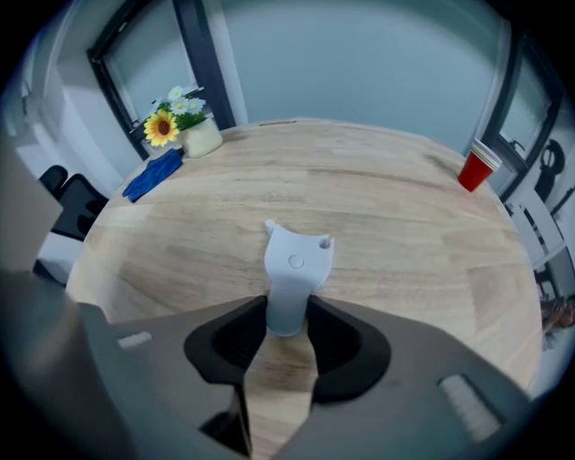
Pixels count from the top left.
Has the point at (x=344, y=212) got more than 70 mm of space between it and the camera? yes
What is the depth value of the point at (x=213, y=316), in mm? 66 mm
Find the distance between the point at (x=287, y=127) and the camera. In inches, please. 12.8 in
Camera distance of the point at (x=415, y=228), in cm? 13.0 cm
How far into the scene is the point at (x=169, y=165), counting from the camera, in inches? 10.8 in
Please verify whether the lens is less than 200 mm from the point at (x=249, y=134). no
